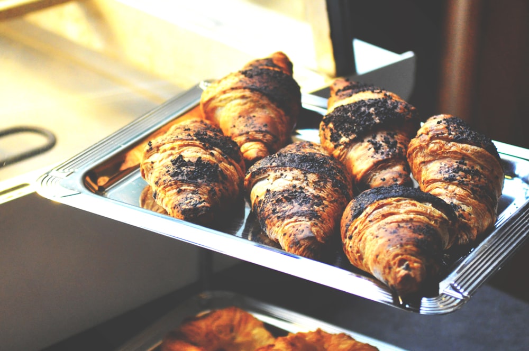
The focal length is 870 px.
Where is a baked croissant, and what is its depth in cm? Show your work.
Position in the image: (458, 172)
Edges: (431, 118), (488, 229)
Size in pixels = √((488 - 431)² + (229 - 118)²) = 125 px
Actual size ≈ 11.0 cm
Depth = focal length × actual size / size in pixels = 870 × 11.0 / 125 = 76.6 cm
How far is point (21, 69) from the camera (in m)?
1.010
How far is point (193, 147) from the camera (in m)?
0.812
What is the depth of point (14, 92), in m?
1.003
